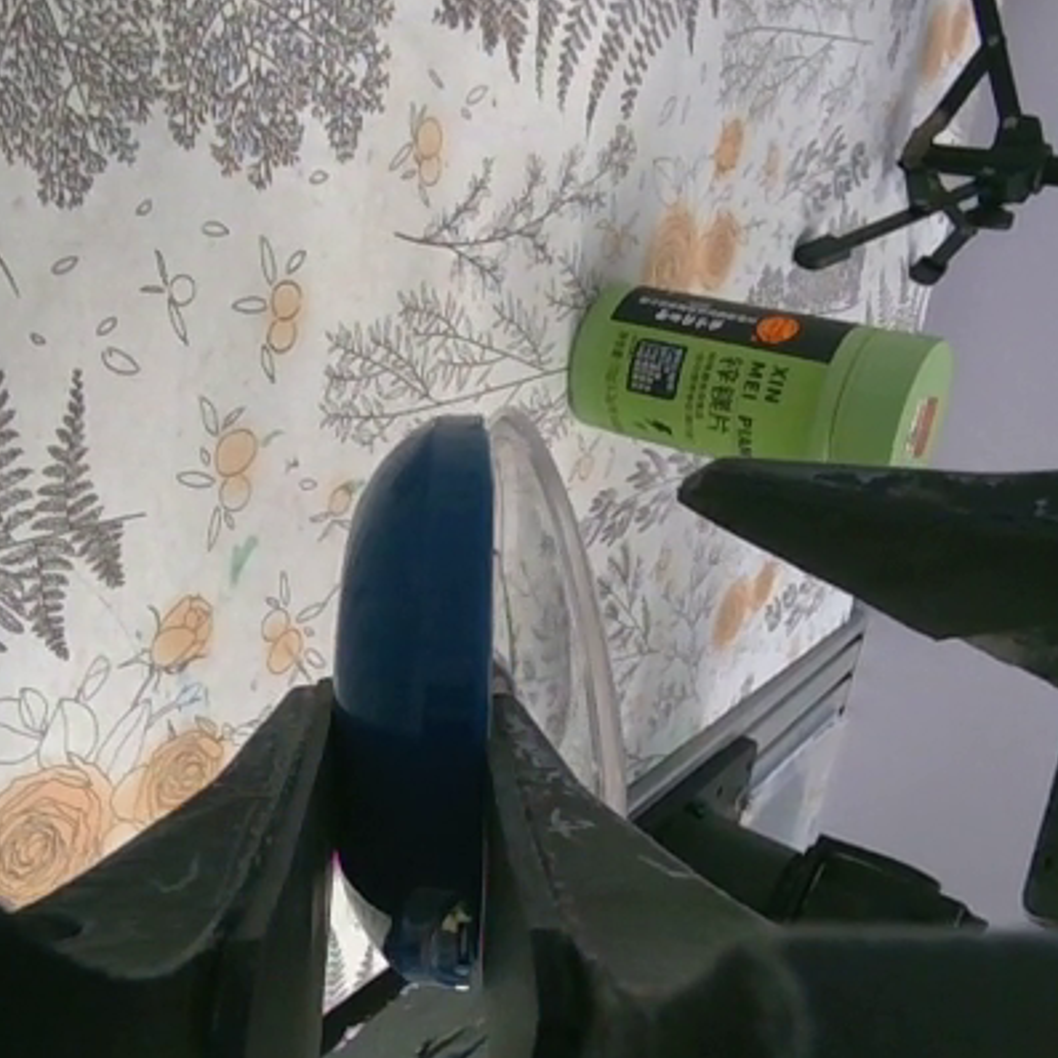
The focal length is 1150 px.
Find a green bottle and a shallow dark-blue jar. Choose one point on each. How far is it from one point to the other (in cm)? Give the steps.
Green bottle: pixel (760, 382), depth ≈ 33.9 cm
Shallow dark-blue jar: pixel (419, 632), depth ≈ 12.1 cm
Offset across the image ≈ 11.8 cm
Depth offset = 33.9 − 12.1 = 21.8 cm
Distance = √(offset across the image² + depth offset²) = √(11.8² + 21.8²) = 24.8 cm
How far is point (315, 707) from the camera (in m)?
0.125
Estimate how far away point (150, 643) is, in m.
0.261
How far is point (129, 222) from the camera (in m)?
0.223
